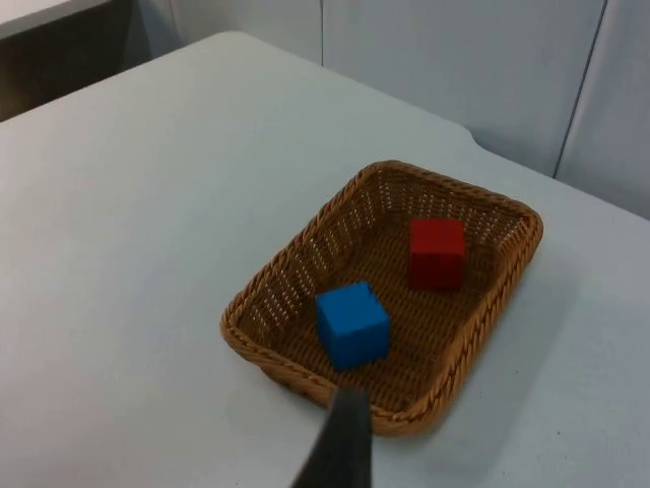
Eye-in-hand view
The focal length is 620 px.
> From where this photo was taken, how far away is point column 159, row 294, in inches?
24.5 inches
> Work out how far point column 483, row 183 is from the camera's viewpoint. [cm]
74.7 centimetres
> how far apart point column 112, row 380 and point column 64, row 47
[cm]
97.9 centimetres
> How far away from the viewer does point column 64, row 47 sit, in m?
1.284 metres
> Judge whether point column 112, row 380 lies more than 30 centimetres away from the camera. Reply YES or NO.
YES
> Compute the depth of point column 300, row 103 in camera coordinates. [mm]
891 millimetres
